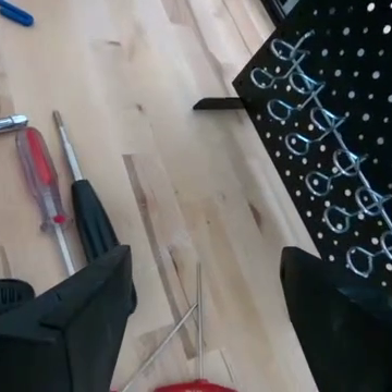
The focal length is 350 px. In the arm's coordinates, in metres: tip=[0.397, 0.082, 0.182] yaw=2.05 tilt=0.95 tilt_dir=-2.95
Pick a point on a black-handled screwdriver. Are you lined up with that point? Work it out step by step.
Black-handled screwdriver: pixel (92, 218)
Going straight down, the gripper lands at: (96, 344)
Error right in the image ≈ -0.018 m
Error up in the image ≈ 0.089 m
Image right, in the arm's axes = (cos(yaw), sin(yaw)) = (cos(2.05), sin(2.05)) = (-0.461, 0.887)
Image up, in the arm's axes = (-sin(yaw), cos(yaw)) = (-0.887, -0.461)
Move = error right · image right + error up · image up = -0.018 · (-0.461, 0.887) + 0.089 · (-0.887, -0.461) = (-0.071, -0.057) m
New position = tip + move = (0.397, 0.082) + (-0.071, -0.057) = (0.326, 0.025) m
Length of the move = √((-0.071)² + (-0.057)²) = 0.091 m
Lined up (within 0.02 m)? 0.091 ≥ 0.02, so no
